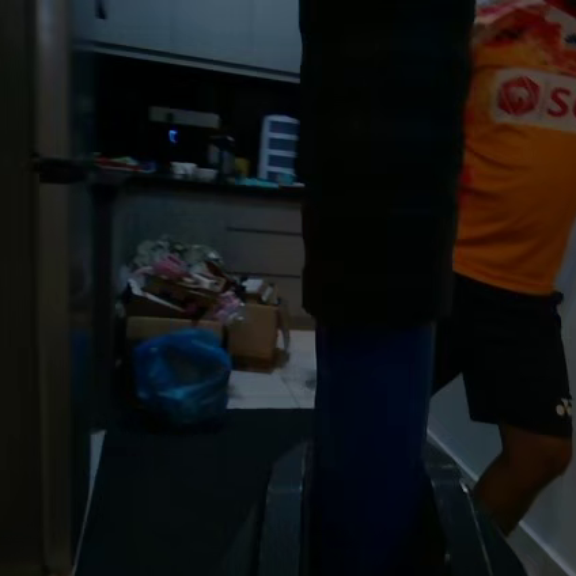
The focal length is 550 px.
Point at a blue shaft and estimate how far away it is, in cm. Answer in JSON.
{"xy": [374, 372], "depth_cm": 7.0}
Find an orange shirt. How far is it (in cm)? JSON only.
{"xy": [567, 84], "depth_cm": 92.3}
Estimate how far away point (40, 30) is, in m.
0.899
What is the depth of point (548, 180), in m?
0.968
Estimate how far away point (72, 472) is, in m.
1.111
